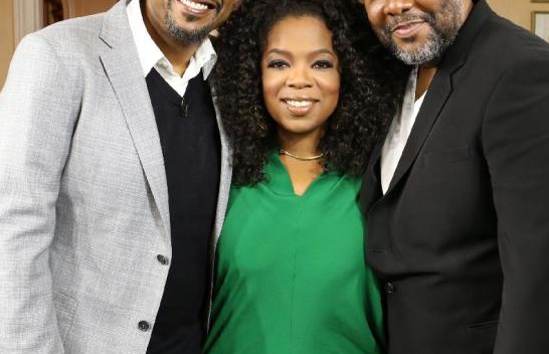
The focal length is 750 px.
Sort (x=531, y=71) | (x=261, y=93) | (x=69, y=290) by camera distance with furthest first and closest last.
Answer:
(x=261, y=93)
(x=69, y=290)
(x=531, y=71)

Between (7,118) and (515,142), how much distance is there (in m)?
0.93

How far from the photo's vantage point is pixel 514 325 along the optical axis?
1303 mm

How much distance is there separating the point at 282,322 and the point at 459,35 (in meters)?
0.76

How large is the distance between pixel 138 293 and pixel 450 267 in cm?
64

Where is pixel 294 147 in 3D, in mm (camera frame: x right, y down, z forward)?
(50, -75, 1873)

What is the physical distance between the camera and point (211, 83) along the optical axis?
5.96ft

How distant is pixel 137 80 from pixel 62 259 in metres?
0.40

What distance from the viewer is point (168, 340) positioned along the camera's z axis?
5.53ft

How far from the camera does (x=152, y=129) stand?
5.09 ft

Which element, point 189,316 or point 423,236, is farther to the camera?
point 189,316

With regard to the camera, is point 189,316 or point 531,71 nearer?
point 531,71

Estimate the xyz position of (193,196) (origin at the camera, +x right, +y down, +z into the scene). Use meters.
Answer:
(-0.18, 0.04, 1.67)

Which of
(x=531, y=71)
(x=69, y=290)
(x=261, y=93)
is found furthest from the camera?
(x=261, y=93)

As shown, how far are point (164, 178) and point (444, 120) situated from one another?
58 cm

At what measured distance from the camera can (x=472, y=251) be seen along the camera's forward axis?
4.65ft

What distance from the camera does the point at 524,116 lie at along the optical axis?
4.19ft

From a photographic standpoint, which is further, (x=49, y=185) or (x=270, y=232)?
(x=270, y=232)

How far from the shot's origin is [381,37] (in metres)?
1.62

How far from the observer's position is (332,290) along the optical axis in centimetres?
172

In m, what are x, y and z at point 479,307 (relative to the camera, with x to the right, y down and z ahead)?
(0.40, 0.25, 1.44)

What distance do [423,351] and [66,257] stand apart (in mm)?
757

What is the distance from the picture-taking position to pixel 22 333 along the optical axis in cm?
144
